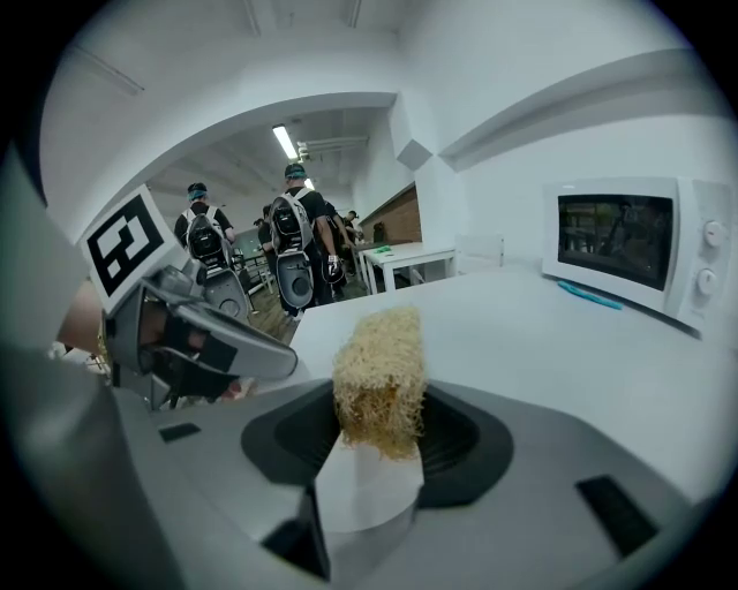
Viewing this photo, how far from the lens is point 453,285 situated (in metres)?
0.44

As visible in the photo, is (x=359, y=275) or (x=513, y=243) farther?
(x=359, y=275)

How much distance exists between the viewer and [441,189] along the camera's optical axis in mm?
1179

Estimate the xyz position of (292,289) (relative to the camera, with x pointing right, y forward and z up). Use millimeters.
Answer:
(-712, 1414, 30)

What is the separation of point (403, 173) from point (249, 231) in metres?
5.10

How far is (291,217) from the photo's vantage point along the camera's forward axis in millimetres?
1258

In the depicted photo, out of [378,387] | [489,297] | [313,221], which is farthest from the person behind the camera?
[313,221]

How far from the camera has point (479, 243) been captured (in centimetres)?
79.9

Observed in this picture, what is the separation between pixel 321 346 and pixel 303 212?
1.36m

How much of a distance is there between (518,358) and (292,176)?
1.85m

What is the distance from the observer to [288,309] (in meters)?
2.23

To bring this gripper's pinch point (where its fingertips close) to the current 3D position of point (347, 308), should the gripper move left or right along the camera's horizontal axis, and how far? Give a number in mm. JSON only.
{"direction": "left", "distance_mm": 57}

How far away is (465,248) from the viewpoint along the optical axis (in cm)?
91.3

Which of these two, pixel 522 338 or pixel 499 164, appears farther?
pixel 499 164

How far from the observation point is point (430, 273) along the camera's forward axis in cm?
169.4

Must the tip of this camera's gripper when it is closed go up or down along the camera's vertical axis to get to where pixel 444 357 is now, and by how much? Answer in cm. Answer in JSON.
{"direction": "down", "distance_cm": 2.7}

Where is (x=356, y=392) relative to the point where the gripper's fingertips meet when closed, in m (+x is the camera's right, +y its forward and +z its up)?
(-0.003, -0.022, 0.000)

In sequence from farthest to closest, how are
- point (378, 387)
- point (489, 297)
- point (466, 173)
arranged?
point (466, 173) > point (489, 297) > point (378, 387)

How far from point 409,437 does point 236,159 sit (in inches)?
204.45

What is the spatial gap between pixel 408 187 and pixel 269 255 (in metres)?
1.88

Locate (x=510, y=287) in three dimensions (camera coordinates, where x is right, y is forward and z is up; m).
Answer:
(0.330, 0.361, 0.014)

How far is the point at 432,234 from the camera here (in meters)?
1.47

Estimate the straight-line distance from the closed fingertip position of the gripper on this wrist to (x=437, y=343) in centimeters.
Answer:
15.5

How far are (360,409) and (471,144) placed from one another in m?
1.50

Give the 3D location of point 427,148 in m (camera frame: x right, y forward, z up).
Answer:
(0.402, 1.074, 1.117)

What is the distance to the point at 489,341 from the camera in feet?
0.68

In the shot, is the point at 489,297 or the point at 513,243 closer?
the point at 489,297
